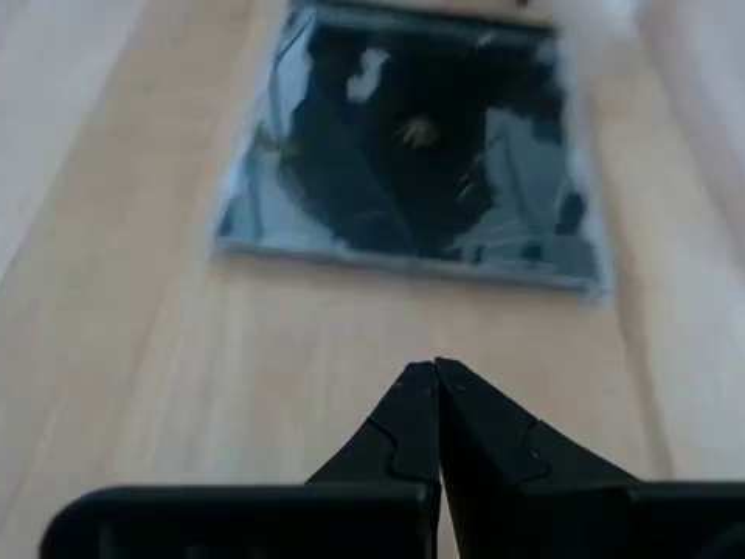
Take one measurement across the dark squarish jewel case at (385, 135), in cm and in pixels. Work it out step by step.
True size: about 12.5 cm
Endpoints: (256, 120), (568, 158)
Apparent size = sqrt((568 - 256)^2 + (158 - 120)^2) = 314 px
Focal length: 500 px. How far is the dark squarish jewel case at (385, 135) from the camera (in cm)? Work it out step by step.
Distance from the camera = focal length * true size / apparent size = 500 * 12.5 / 314 = 19.9 cm
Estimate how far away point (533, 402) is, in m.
0.140
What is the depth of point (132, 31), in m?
0.221
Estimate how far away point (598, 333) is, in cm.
15.6
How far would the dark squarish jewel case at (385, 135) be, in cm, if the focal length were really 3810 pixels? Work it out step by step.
Distance from the camera = focal length * true size / apparent size = 3810 * 12.5 / 314 = 151.7 cm
